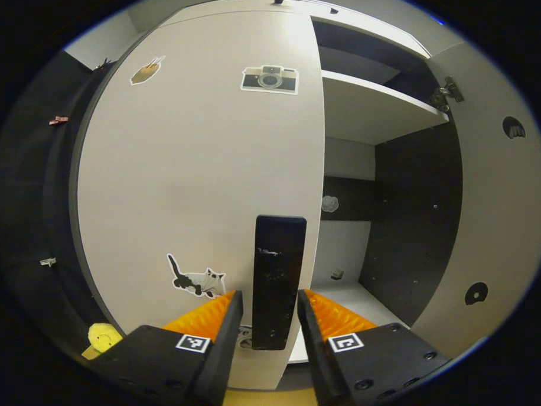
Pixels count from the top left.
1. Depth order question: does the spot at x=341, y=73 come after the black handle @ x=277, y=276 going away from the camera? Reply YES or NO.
YES
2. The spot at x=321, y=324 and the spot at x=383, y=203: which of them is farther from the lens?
spot at x=383, y=203
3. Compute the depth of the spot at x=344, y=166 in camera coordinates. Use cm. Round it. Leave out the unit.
44
